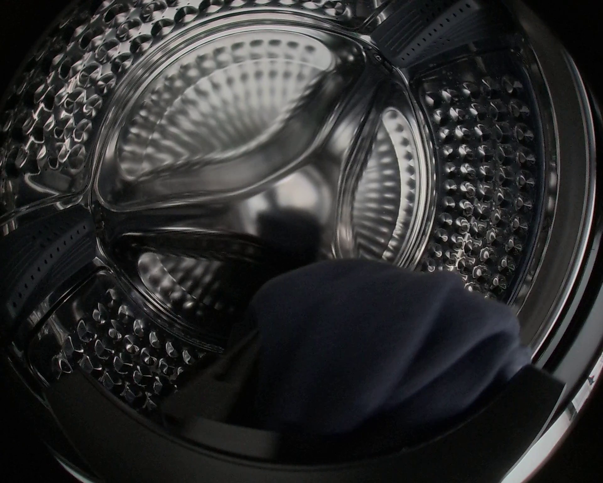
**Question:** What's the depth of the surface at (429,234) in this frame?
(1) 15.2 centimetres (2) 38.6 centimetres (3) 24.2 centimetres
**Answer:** (3)

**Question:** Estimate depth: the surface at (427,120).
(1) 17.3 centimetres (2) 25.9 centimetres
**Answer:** (1)

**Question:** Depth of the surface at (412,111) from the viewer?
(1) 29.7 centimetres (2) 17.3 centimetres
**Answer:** (2)

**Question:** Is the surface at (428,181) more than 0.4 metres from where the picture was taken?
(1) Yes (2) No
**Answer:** (2)

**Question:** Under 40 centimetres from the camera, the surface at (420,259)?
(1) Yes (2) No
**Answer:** (1)

